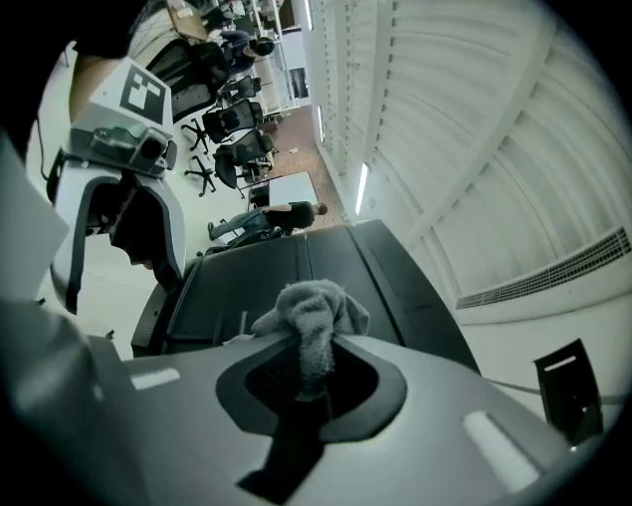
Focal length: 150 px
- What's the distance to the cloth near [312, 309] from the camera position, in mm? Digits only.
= 98
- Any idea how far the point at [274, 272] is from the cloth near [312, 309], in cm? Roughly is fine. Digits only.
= 24
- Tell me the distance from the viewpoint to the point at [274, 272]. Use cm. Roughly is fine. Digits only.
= 32
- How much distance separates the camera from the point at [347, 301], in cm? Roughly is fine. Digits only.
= 11
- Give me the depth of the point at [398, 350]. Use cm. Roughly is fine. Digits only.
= 7
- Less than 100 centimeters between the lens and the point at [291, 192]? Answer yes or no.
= No.
